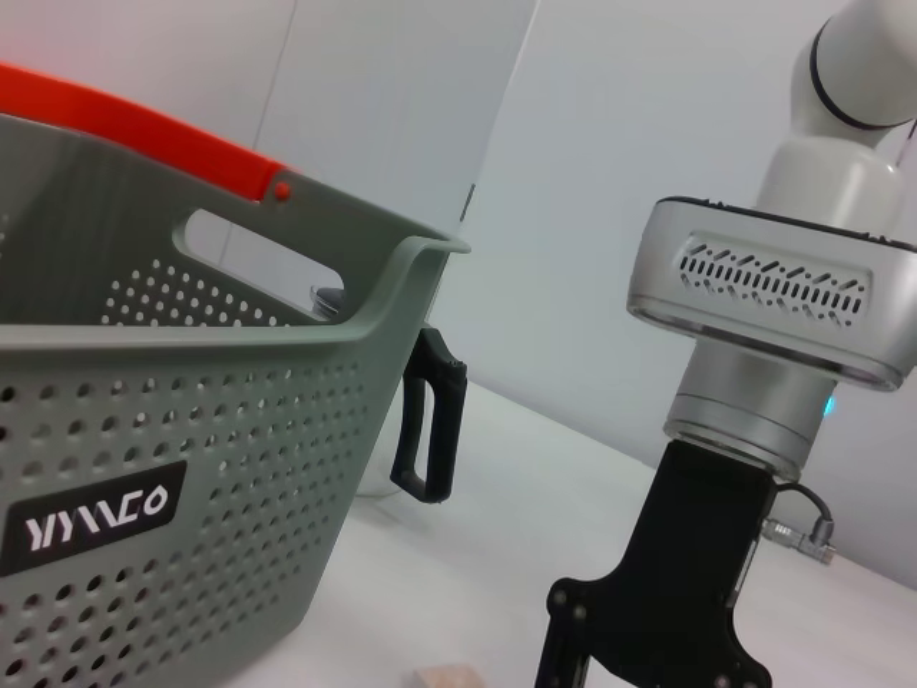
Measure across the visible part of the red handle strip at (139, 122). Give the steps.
Actual size ≈ 2.3 cm
Edges: (130, 148), (145, 106)
Size in the image = sqrt((145 - 130)^2 + (148 - 106)^2) = 45 px
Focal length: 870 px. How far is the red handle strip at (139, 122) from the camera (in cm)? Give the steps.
Distance = focal length * actual size / size in the image = 870 * 2.3 / 45 = 44.5 cm
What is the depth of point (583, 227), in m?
0.94
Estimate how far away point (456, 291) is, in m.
1.00
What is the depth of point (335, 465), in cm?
35.2
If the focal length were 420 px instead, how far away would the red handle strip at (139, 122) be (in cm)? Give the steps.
Distance = focal length * actual size / size in the image = 420 * 2.3 / 45 = 21.5 cm
